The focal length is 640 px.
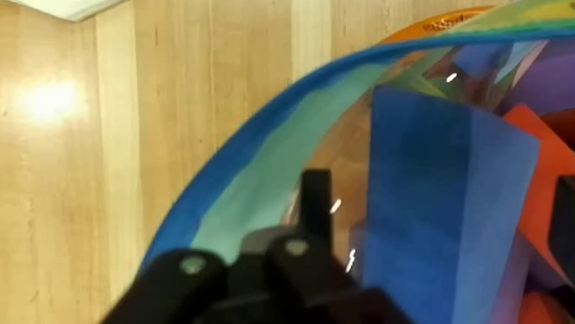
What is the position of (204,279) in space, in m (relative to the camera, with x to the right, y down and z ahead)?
(-0.014, 0.020, 0.111)

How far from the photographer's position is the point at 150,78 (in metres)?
0.441

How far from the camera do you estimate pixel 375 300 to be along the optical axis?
9.9 cm

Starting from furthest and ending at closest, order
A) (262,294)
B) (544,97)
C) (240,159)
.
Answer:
(544,97) > (240,159) > (262,294)

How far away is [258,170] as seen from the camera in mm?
185

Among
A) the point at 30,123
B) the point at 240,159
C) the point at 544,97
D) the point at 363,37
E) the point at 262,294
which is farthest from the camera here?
the point at 30,123

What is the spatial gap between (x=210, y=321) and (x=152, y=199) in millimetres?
354

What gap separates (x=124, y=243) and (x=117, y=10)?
0.533ft

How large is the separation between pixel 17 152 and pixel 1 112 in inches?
1.18

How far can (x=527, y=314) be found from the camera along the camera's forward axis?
29.2 centimetres

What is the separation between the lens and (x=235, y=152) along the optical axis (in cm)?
17.5

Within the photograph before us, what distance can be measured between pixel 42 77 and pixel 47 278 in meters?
0.145

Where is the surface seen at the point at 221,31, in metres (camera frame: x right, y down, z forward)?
(-0.044, -0.087, 0.428)

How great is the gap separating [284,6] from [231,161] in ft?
0.864

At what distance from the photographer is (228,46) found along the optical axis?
429mm

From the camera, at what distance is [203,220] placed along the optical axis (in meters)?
0.184

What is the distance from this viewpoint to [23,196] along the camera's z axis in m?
0.470

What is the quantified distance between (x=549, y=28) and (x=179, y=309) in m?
0.103

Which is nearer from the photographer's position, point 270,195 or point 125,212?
point 270,195

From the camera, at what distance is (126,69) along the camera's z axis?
0.442 metres

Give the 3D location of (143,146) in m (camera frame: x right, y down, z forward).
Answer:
(-0.099, -0.011, 0.450)

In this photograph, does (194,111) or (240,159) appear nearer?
(240,159)
